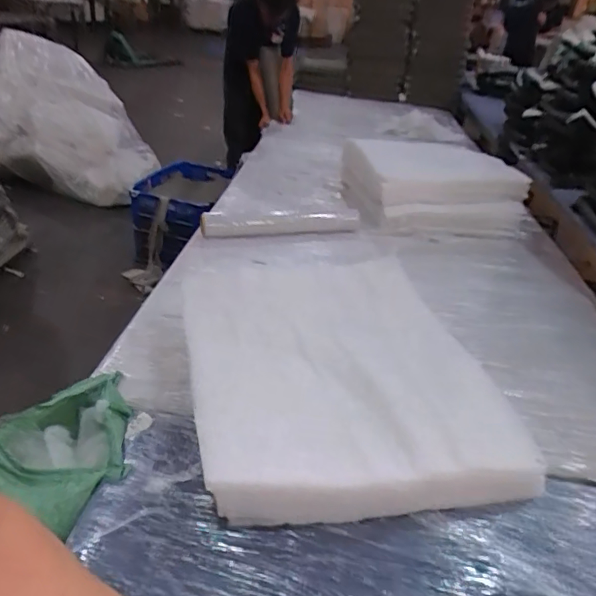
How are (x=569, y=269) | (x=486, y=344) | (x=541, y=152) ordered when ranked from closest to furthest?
1. (x=486, y=344)
2. (x=569, y=269)
3. (x=541, y=152)

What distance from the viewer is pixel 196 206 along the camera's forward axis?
2.43 m

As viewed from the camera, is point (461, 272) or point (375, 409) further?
point (461, 272)

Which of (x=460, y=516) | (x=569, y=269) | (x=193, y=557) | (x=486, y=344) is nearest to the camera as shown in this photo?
(x=193, y=557)

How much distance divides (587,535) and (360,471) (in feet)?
1.23

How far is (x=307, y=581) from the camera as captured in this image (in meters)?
0.64

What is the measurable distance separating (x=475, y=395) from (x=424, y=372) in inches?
3.55

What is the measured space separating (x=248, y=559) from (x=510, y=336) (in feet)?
2.74

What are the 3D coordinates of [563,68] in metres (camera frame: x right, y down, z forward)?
(1.107, -0.960, 2.075)

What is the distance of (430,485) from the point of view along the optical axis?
0.68m

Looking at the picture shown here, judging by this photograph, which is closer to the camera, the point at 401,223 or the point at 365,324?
the point at 365,324

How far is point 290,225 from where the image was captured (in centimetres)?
160.8

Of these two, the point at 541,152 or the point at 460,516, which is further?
the point at 541,152

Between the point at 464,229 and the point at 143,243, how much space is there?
1.76 metres

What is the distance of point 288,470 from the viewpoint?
63.5 centimetres

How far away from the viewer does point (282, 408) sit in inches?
29.62

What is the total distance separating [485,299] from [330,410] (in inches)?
29.36

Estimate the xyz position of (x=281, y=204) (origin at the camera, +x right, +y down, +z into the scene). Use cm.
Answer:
(-6.2, -34.2, 180.8)

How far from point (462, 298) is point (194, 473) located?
0.87m

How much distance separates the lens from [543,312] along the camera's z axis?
4.280ft

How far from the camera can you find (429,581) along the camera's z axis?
657 mm

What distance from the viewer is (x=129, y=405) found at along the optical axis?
889 millimetres

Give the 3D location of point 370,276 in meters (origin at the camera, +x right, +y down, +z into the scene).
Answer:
(0.166, -0.049, 1.133)
